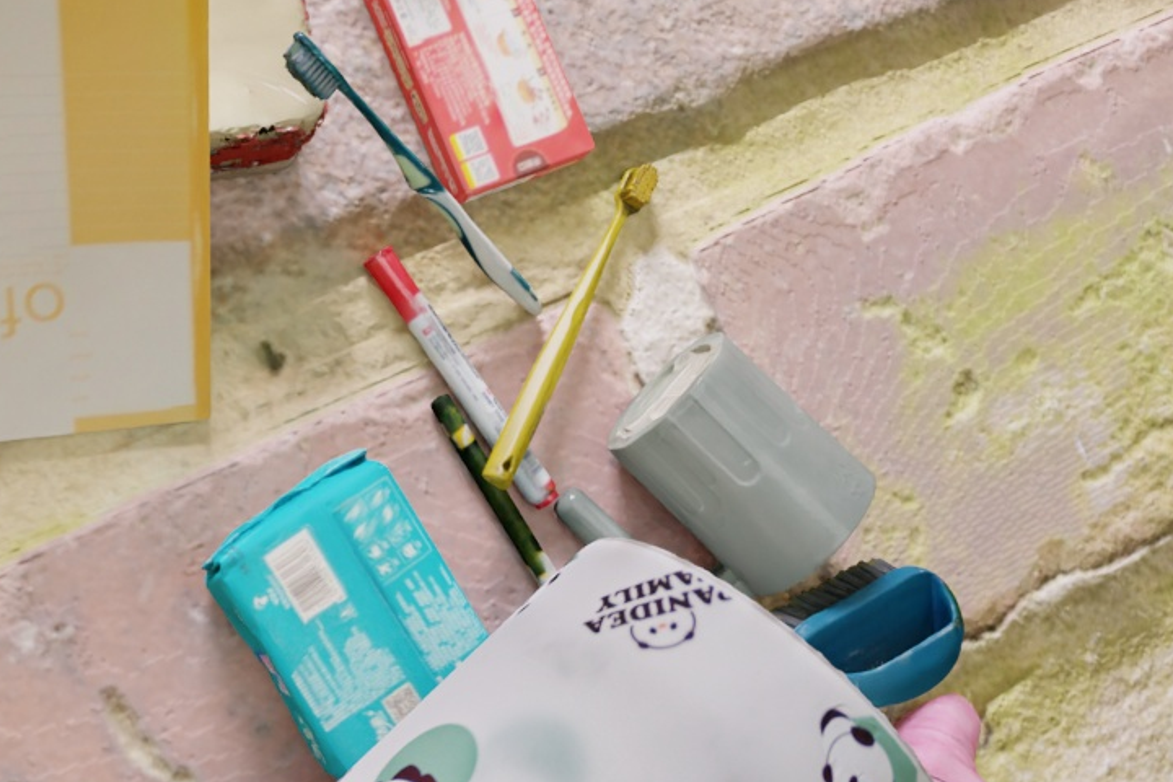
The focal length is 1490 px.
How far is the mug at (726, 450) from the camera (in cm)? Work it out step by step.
Edges: (651, 378), (831, 559)
Real size ≈ 12.3 cm
Size in pixels = √((831 - 651)² + (559 - 378)²) = 255 px
Depth = focal length · real size / size in pixels = 1490 · 12.3 / 255 = 71.9 cm
